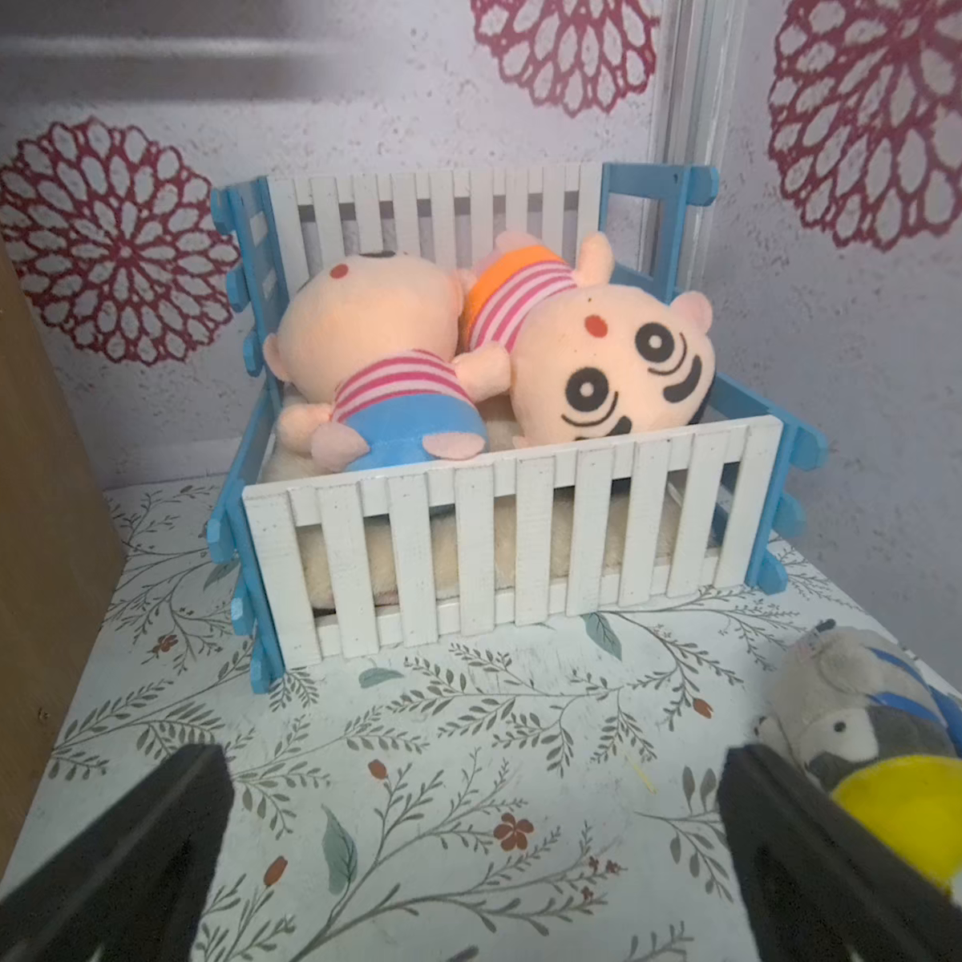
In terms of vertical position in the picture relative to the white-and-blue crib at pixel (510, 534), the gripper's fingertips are further down.
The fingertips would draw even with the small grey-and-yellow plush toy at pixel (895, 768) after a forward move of 5.9 cm.
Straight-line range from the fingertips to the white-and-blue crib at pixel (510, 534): 18.9 cm.
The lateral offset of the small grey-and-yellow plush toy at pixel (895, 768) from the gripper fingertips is 14.0 cm right.
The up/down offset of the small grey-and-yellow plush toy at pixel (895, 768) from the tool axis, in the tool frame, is 7.4 cm down.
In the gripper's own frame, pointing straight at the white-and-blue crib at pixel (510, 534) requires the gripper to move down.
